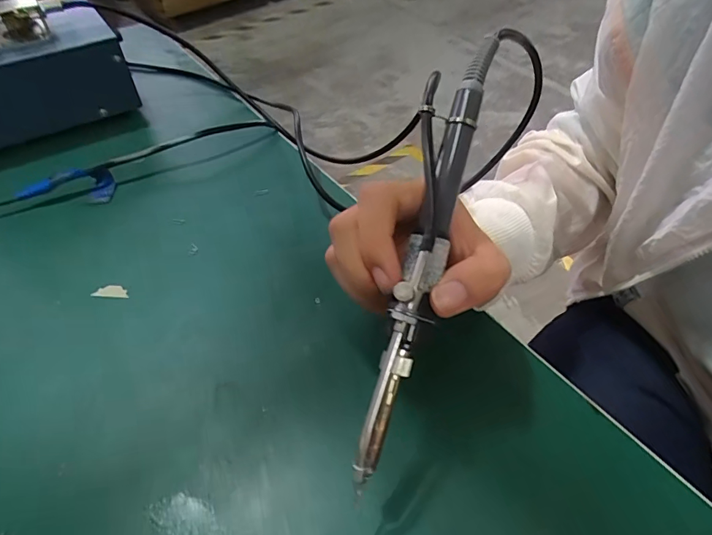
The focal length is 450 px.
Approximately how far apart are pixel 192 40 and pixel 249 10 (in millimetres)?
251

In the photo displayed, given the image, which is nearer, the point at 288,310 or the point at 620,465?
the point at 620,465

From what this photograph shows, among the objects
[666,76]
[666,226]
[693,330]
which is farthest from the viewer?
[693,330]

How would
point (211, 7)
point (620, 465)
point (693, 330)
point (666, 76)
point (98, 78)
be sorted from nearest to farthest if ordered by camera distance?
point (620, 465) < point (666, 76) < point (693, 330) < point (98, 78) < point (211, 7)

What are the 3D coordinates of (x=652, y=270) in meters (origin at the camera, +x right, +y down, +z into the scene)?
(0.196, 0.002, 0.295)

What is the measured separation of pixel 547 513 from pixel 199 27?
1.70 metres

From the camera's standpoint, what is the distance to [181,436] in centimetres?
22.6

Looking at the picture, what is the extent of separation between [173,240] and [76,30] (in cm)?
21.5

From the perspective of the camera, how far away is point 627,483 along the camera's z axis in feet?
0.72

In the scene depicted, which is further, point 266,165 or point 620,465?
point 266,165

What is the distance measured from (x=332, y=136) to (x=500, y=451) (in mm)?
1394

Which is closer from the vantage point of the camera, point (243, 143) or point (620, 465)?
point (620, 465)

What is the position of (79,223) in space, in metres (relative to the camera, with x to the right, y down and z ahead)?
(-0.203, -0.033, 0.327)

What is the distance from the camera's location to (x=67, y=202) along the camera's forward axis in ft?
1.09

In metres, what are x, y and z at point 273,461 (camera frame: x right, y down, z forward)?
(-0.041, 0.096, 0.219)

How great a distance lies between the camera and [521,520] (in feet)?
0.69

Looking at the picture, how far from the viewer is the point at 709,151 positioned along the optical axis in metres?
0.24

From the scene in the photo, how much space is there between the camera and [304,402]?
24.1 cm

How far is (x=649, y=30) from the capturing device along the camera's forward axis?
24.2 centimetres

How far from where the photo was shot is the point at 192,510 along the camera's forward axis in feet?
0.67

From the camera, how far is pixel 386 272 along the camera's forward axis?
0.604 ft

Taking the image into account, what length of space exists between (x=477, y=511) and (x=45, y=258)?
309mm

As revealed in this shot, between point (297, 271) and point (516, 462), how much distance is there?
16.8 cm
